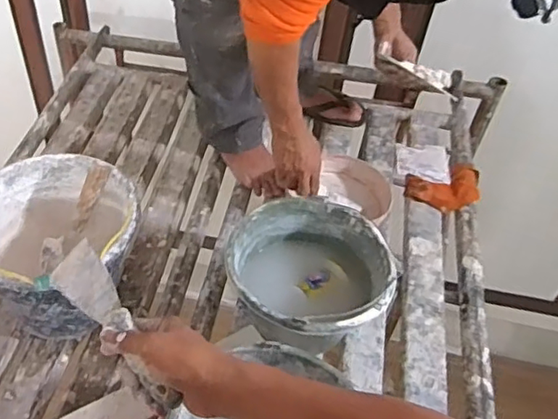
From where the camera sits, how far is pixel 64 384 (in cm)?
90.0

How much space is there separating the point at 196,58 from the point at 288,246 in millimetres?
397

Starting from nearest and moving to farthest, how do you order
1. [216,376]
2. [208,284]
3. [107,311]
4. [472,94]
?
1. [216,376]
2. [107,311]
3. [208,284]
4. [472,94]

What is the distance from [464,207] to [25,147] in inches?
37.88

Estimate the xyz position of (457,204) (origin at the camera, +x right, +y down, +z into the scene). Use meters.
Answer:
(0.347, -0.014, 1.226)

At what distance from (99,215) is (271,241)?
30.5 centimetres

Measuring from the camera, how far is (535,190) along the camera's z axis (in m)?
2.346

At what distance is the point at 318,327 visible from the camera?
0.812m

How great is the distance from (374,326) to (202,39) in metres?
0.592

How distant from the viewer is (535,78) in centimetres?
212.2

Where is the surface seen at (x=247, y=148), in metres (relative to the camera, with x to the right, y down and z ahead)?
(-0.073, -0.133, 1.222)

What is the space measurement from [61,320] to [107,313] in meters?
0.358

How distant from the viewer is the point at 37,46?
182.7 centimetres

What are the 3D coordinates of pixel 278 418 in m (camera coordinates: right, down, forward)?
(-0.004, 0.177, 0.497)

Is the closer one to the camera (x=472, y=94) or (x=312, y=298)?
(x=312, y=298)

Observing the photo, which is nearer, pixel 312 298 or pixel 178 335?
pixel 178 335

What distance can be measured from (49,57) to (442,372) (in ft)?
5.226

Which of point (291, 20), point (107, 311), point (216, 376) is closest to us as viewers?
point (216, 376)

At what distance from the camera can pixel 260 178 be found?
119.8cm

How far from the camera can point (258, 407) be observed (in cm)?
50.0

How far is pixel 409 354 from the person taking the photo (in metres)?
0.996

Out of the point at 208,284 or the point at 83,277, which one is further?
the point at 208,284

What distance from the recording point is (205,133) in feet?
3.986
